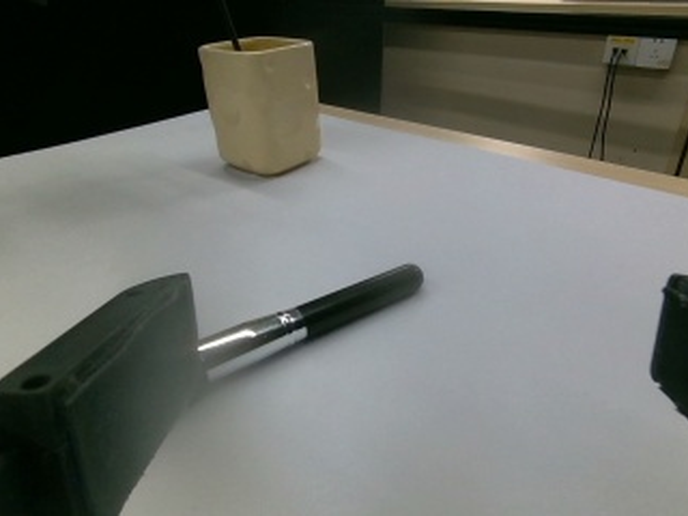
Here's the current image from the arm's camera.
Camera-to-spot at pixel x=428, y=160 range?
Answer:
45.5 cm
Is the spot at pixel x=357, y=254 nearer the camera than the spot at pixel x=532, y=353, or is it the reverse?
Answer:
the spot at pixel x=532, y=353
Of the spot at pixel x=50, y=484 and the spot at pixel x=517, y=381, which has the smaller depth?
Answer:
the spot at pixel x=50, y=484
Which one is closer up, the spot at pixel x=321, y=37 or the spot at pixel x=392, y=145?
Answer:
the spot at pixel x=392, y=145
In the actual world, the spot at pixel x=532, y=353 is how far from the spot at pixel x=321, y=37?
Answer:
116.2 cm
